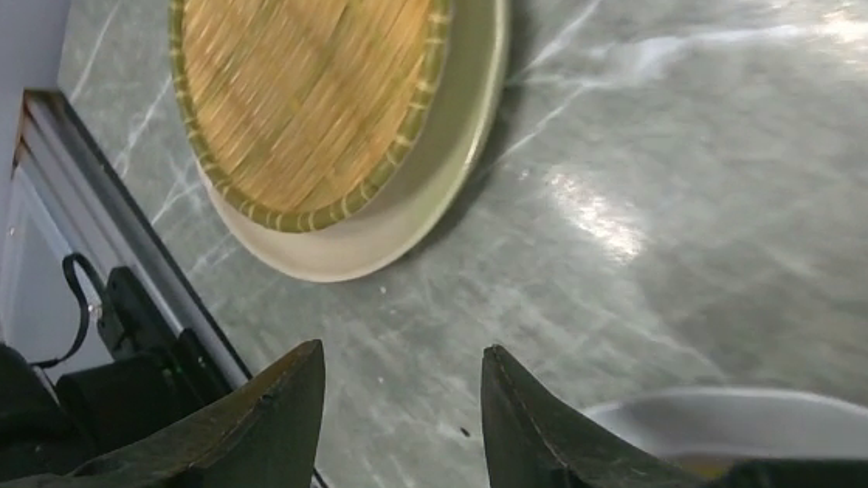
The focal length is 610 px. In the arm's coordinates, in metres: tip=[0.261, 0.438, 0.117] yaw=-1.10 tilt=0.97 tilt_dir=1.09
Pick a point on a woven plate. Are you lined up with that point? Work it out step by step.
Woven plate: pixel (310, 17)
Spot straight below the gripper: (581, 304)
Error right in the image ≈ -0.120 m
Error up in the image ≈ 0.117 m
Image right, in the arm's axes = (cos(yaw), sin(yaw)) = (cos(-1.10), sin(-1.10)) = (0.454, -0.891)
Image up, in the arm's axes = (-sin(yaw), cos(yaw)) = (0.891, 0.454)
Move = error right × image right + error up × image up = -0.120 × (0.454, -0.891) + 0.117 × (0.891, 0.454) = (0.050, 0.160) m
Target = tip + move = (0.261, 0.438) + (0.050, 0.160) = (0.311, 0.598) m
Distance to move = √(0.050² + 0.160²) = 0.168 m
Lined up (within 0.02 m)? 0.168 ≥ 0.02, so no
